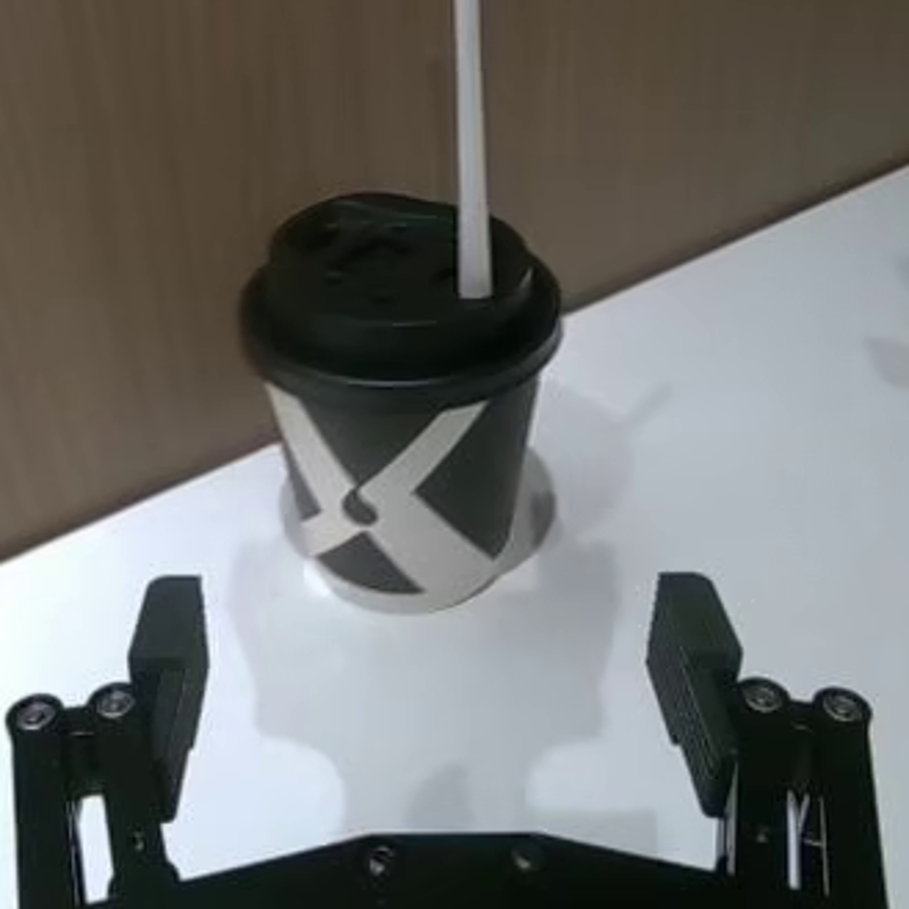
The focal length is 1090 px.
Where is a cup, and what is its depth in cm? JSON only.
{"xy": [402, 413], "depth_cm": 26.5}
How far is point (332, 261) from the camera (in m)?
0.288
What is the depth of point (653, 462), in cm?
39.0
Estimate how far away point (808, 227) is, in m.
0.539
